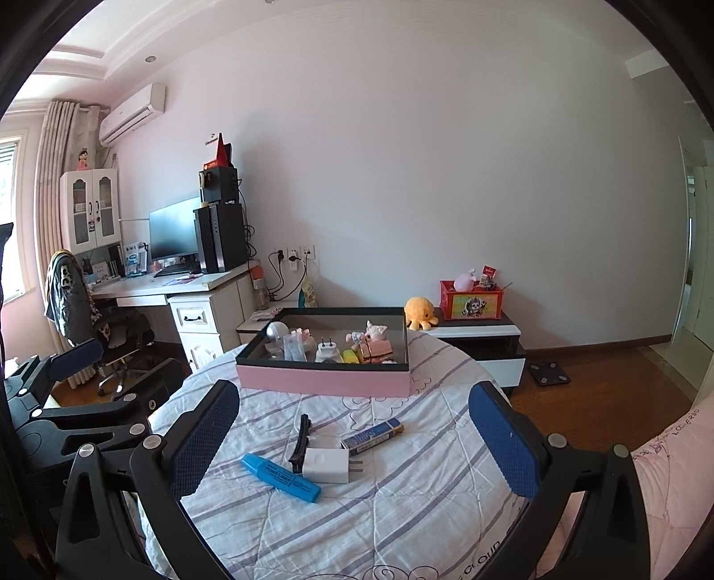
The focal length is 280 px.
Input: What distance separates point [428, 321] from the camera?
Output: 133.6 cm.
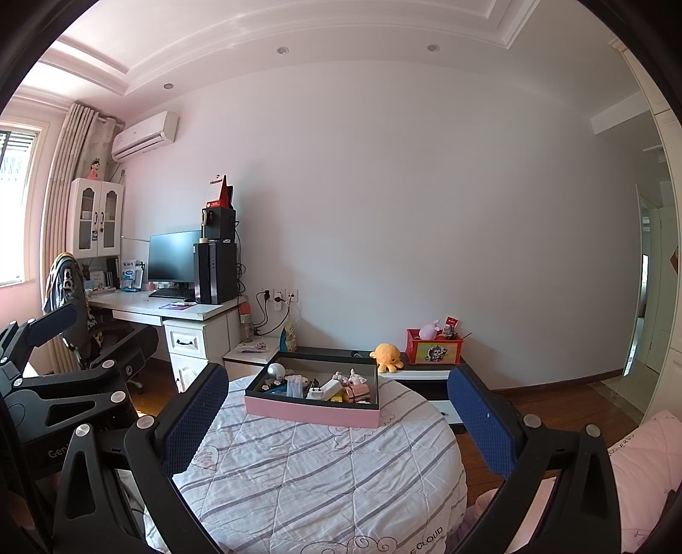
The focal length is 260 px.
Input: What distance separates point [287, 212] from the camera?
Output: 167.3 cm.
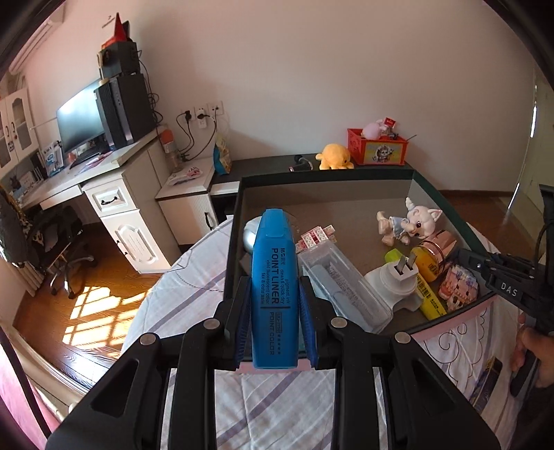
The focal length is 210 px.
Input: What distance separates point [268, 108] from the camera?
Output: 108.1 cm.
